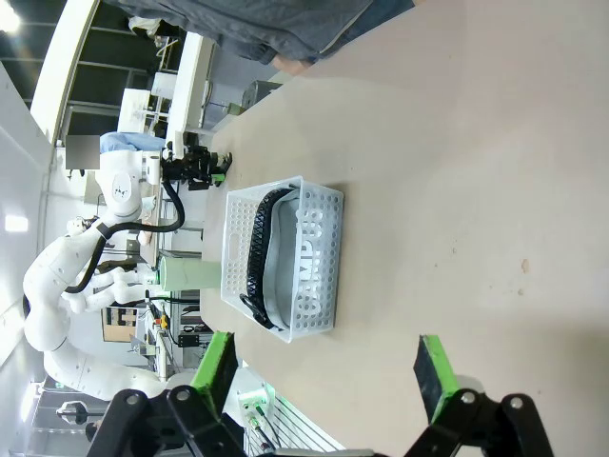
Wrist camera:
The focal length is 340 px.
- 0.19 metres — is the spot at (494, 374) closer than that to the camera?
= no
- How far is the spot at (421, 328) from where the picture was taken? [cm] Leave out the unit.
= 34.0
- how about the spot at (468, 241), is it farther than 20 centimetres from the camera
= yes
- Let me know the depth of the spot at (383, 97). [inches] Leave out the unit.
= 16.1
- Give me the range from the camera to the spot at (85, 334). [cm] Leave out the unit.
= 439.1
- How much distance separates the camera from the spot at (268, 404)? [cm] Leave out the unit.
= 89.2
